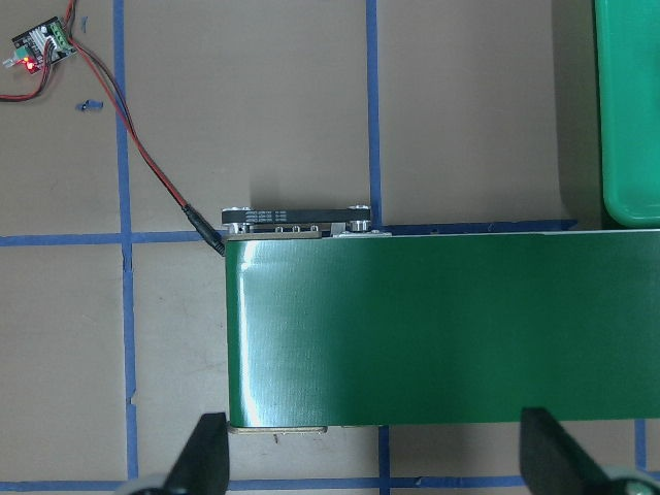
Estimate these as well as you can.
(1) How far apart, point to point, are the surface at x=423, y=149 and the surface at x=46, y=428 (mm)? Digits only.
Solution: 450
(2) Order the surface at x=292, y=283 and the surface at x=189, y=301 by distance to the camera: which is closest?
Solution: surface at x=292, y=283
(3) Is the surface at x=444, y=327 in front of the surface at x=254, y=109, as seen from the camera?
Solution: Yep
